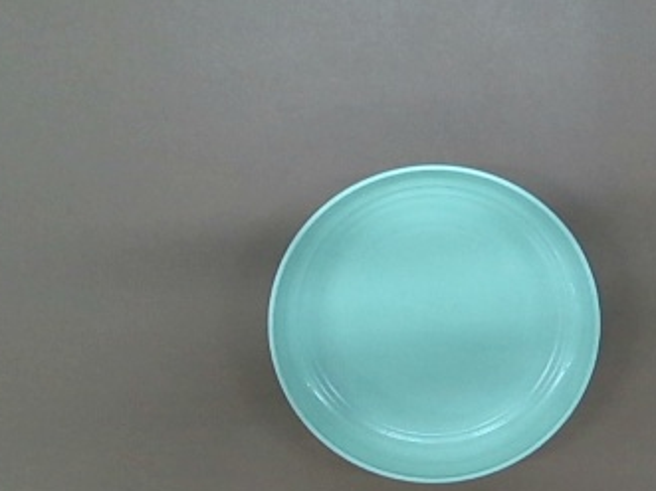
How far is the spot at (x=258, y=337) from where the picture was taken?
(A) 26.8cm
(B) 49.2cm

(B) 49.2cm

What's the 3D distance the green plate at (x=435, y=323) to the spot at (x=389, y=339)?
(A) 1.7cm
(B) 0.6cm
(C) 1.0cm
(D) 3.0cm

(D) 3.0cm

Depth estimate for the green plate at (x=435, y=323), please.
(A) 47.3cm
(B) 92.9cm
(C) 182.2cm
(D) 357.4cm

(A) 47.3cm

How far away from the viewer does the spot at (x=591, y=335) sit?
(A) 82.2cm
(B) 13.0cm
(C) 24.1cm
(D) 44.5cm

(D) 44.5cm

